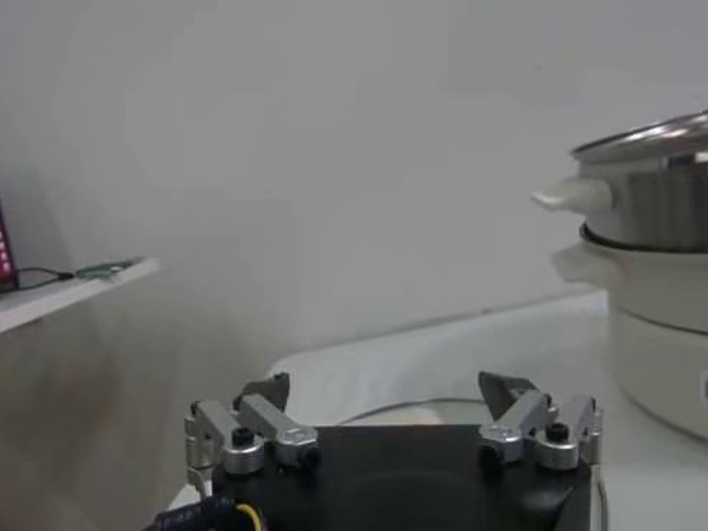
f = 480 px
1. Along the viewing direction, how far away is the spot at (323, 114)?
70 cm, roughly.
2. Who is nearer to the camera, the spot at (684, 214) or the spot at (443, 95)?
Looks like the spot at (684, 214).
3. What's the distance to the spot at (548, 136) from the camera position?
About 65 cm from the camera.
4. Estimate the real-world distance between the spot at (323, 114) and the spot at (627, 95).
Looks like 42 cm.
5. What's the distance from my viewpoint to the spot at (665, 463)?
The camera is 33 cm from the spot at (665, 463).
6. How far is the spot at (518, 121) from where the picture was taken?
Maybe 65 cm.
